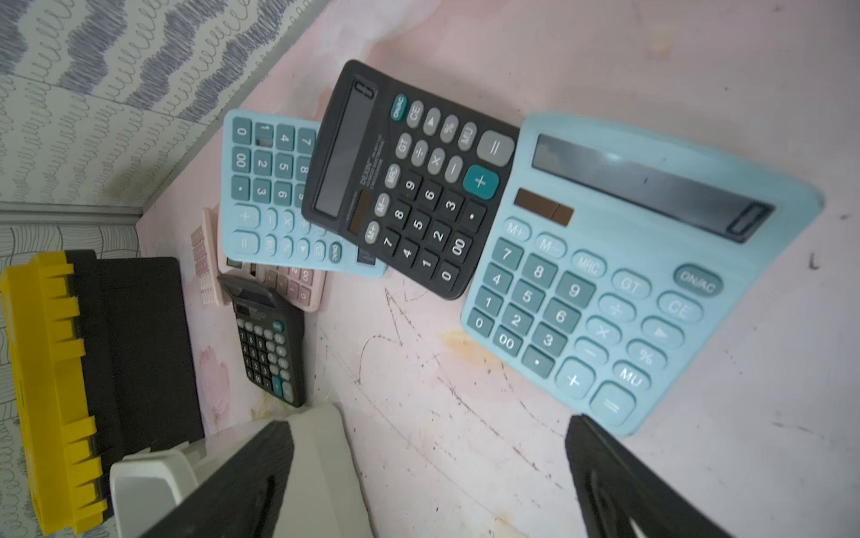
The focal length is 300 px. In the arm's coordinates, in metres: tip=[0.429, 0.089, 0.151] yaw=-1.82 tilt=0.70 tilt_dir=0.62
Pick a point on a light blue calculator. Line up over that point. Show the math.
Light blue calculator: at (640, 225)
Going straight down, the gripper lands at: (527, 343)
Error right in the picture: about 0.058 m
Error up in the picture: about 0.067 m
Picture right, in the arm's axes = (cos(yaw), sin(yaw)) = (cos(-1.82), sin(-1.82)) = (-0.247, -0.969)
Picture up, in the arm's axes = (-sin(yaw), cos(yaw)) = (0.969, -0.247)
Move = error right * picture right + error up * picture up = 0.058 * (-0.247, -0.969) + 0.067 * (0.969, -0.247) = (0.051, -0.073) m
Target = tip + move = (0.429, 0.089) + (0.051, -0.073) = (0.480, 0.016) m
Distance to move = sqrt(0.051^2 + (-0.073)^2) = 0.089 m
Lined up already (within 0.02 m)? 0.089 >= 0.02, so no
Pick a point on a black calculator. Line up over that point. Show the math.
Black calculator: at (413, 159)
Going straight down, the gripper lands at: (527, 343)
Error right in the picture: about -0.077 m
Error up in the picture: about 0.116 m
Picture right, in the arm's axes = (cos(yaw), sin(yaw)) = (cos(-1.82), sin(-1.82)) = (-0.247, -0.969)
Picture up, in the arm's axes = (-sin(yaw), cos(yaw)) = (0.969, -0.247)
Move = error right * picture right + error up * picture up = -0.077 * (-0.247, -0.969) + 0.116 * (0.969, -0.247) = (0.131, 0.046) m
Target = tip + move = (0.429, 0.089) + (0.131, 0.046) = (0.560, 0.135) m
Distance to move = sqrt(0.131^2 + 0.046^2) = 0.139 m
Lined up already (within 0.02 m)? 0.139 >= 0.02, so no
